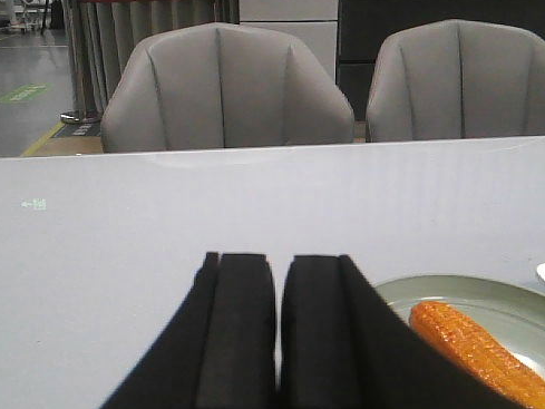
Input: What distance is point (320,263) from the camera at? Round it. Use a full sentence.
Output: Along the camera's viewing axis, point (320,263) is 0.11 m out.
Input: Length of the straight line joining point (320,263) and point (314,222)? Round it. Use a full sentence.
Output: The actual distance between point (320,263) and point (314,222) is close to 0.51 m.
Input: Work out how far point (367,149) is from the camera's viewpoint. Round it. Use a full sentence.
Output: From the viewpoint of this photo, point (367,149) is 0.86 m away.
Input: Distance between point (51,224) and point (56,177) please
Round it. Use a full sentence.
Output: The estimated distance from point (56,177) to point (51,224) is 0.15 m.
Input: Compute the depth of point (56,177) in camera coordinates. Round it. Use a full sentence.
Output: In this image, the depth of point (56,177) is roughly 0.76 m.
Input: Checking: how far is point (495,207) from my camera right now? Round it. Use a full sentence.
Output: The range from the camera to point (495,207) is 0.65 m.
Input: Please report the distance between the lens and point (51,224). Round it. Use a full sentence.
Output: Looking through the camera, point (51,224) is about 0.63 m away.
